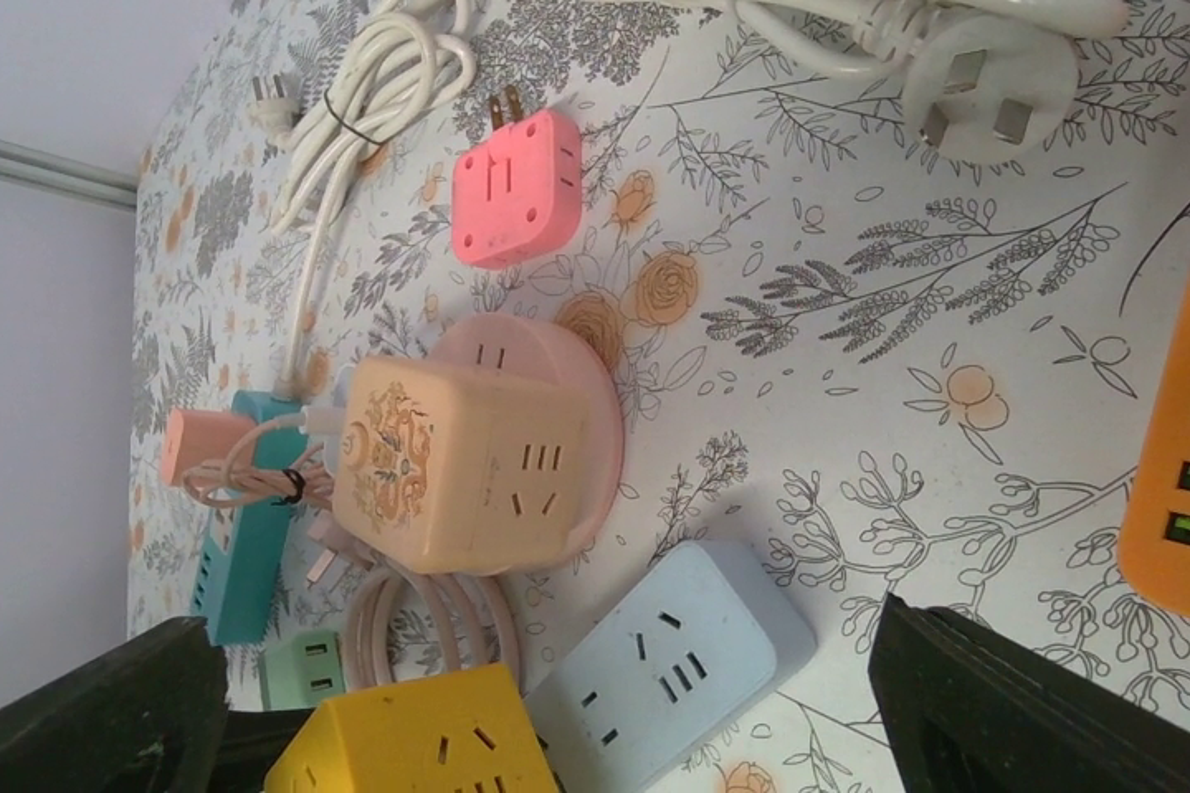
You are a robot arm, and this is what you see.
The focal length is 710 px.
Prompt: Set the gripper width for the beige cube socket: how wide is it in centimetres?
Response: Approximately 7.5 cm.

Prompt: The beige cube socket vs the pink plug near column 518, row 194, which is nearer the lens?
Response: The beige cube socket is closer to the camera.

